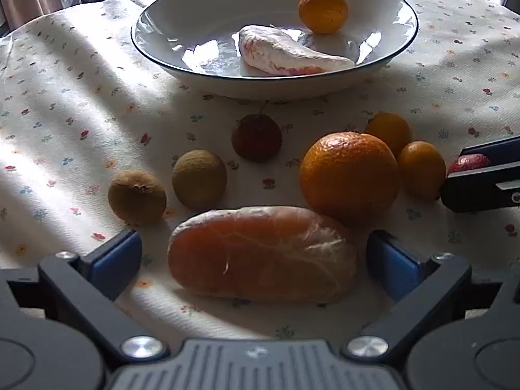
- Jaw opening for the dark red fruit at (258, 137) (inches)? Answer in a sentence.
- The breadth of the dark red fruit at (258, 137) is about 1.0 inches.
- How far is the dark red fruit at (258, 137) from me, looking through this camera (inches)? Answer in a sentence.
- Looking through the camera, the dark red fruit at (258, 137) is about 7.8 inches away.
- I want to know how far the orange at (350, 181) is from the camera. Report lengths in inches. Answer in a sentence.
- The depth of the orange at (350, 181) is 5.9 inches.
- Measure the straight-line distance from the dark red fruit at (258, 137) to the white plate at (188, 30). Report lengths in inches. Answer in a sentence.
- The Euclidean distance from the dark red fruit at (258, 137) to the white plate at (188, 30) measures 5.8 inches.
